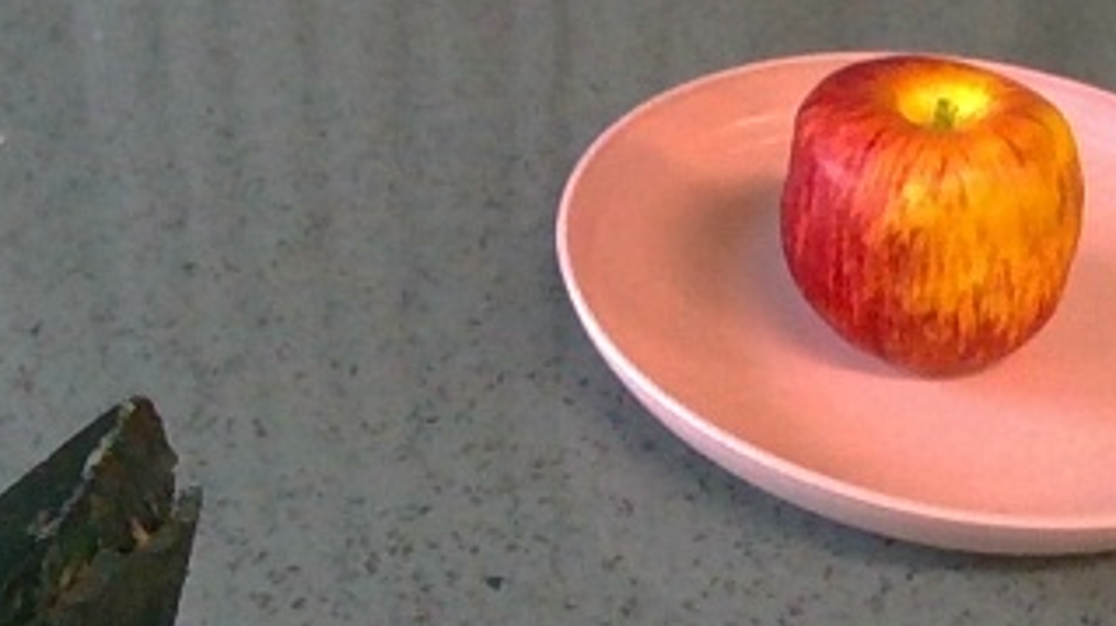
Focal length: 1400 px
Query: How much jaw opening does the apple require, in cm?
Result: 6.5 centimetres
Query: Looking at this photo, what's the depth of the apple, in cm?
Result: 29.6 centimetres
